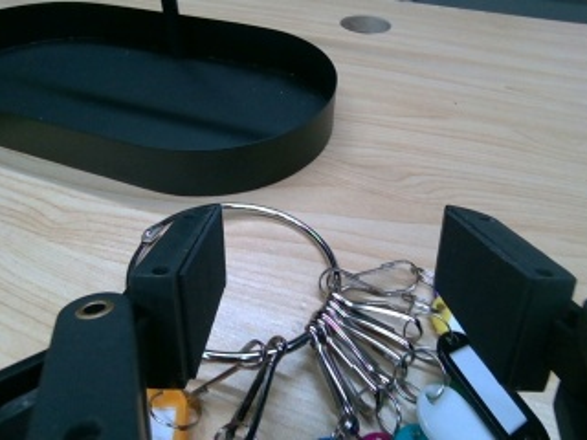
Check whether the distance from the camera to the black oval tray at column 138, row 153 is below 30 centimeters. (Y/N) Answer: Y
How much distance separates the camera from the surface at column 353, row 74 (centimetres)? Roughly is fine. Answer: 31 centimeters
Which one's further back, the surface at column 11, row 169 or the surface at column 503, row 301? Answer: the surface at column 11, row 169
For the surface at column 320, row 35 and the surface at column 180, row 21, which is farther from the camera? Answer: the surface at column 320, row 35
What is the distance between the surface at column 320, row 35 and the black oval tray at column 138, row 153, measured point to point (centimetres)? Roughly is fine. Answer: 24 centimeters
